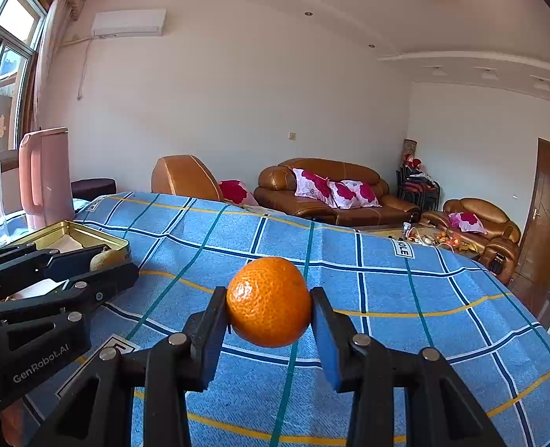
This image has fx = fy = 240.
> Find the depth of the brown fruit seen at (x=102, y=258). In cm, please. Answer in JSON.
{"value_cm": 12.7}
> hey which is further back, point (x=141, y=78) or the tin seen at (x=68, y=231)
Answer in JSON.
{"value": "point (x=141, y=78)"}
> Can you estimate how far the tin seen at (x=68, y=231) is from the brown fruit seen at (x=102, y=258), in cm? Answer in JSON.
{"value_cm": 30.6}
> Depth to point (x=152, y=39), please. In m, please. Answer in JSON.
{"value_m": 1.704}
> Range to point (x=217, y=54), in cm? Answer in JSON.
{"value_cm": 210.1}
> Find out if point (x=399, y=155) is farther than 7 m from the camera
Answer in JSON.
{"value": false}
